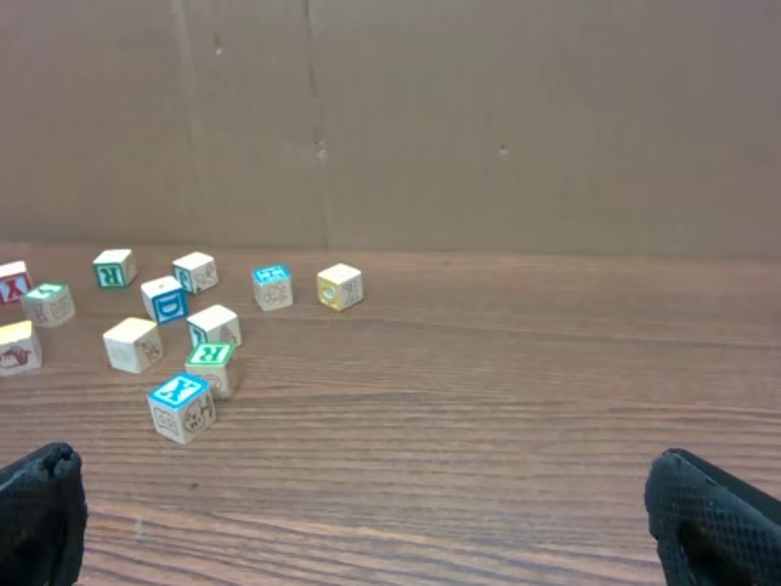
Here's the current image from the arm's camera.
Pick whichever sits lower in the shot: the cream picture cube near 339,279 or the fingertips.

The fingertips.

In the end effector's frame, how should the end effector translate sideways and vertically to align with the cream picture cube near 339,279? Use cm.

Left: 3.8 cm; down: 15.1 cm.

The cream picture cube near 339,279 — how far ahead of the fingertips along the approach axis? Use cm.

Approx. 39.2 cm.

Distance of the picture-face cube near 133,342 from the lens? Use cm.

Approx. 43.3 cm.

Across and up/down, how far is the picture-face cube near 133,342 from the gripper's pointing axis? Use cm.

Left: 19.0 cm; down: 16.0 cm.

